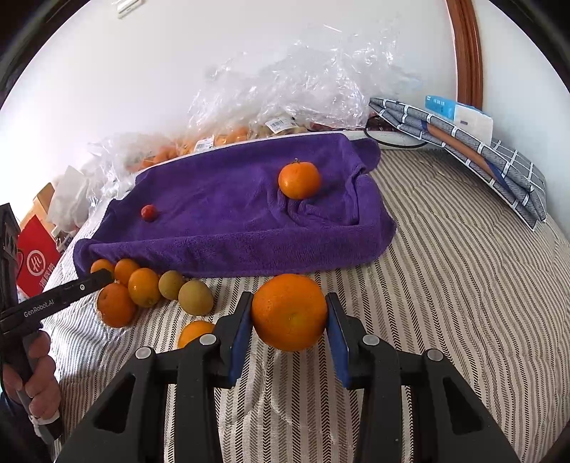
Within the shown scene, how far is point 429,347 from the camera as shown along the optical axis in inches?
4.14

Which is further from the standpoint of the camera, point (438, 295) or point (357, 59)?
point (357, 59)

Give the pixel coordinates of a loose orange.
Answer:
(194, 331)

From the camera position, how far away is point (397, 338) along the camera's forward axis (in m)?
0.116

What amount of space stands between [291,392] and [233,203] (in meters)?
0.200

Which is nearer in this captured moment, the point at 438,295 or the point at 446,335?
the point at 446,335

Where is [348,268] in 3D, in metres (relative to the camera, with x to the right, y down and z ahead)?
(0.046, 0.020, 0.164)

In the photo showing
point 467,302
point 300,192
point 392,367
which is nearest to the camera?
point 392,367

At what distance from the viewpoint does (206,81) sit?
14.37 inches

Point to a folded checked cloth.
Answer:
[481,157]

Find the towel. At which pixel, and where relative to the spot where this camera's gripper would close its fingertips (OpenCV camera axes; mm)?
(232, 221), offset (-59, -58, 90)

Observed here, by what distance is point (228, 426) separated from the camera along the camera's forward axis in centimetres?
9.0

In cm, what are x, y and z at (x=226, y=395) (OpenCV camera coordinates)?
(-3.8, 9.3, 10.5)

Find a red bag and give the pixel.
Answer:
[36, 264]

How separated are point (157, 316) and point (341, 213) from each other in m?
0.186

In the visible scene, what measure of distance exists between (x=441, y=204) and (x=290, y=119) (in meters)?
0.300

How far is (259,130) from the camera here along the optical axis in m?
0.357

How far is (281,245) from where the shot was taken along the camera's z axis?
148 mm

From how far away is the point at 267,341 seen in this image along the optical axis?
0.335ft

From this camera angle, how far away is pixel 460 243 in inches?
6.11

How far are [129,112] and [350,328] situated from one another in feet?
2.177
